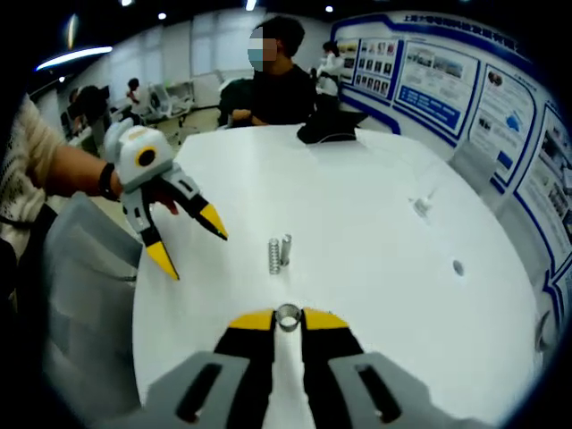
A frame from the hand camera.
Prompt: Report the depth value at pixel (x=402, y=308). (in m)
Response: 0.220 m

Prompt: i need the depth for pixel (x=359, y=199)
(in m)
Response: 0.381 m

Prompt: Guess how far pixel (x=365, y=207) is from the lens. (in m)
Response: 0.364 m

